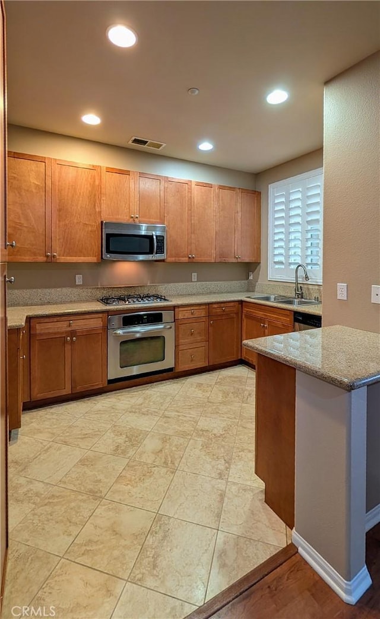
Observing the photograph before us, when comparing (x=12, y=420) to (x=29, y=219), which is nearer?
(x=12, y=420)

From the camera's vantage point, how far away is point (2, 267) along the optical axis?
4.33ft

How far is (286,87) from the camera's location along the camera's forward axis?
2.44 meters

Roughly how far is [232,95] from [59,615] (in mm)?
3271

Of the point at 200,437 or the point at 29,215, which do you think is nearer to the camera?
the point at 200,437

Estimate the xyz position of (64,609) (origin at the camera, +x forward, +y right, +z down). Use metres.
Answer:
(1.26, -0.49, 1.17)

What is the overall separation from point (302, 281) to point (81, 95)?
3.07m

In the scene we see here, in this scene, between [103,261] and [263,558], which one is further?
[103,261]

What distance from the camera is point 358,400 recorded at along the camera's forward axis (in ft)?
4.08

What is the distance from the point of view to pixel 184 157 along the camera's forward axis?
13.4 ft

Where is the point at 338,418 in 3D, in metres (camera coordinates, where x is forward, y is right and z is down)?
(1.26, 0.58, 0.42)

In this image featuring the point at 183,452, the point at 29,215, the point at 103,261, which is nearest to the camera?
the point at 183,452

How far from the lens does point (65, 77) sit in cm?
233

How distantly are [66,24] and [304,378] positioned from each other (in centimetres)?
230

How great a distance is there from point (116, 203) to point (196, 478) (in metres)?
2.88

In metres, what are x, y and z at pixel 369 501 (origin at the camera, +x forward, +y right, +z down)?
(1.62, 0.90, 0.96)

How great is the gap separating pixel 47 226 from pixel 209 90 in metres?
1.96

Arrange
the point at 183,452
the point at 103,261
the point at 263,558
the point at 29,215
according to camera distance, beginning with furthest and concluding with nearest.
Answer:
the point at 103,261 → the point at 29,215 → the point at 183,452 → the point at 263,558

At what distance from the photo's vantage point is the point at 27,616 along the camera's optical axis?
1236 mm

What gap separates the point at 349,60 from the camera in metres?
2.11

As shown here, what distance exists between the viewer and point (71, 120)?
3047 mm

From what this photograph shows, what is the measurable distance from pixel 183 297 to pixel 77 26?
9.43 feet

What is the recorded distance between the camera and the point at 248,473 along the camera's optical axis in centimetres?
211
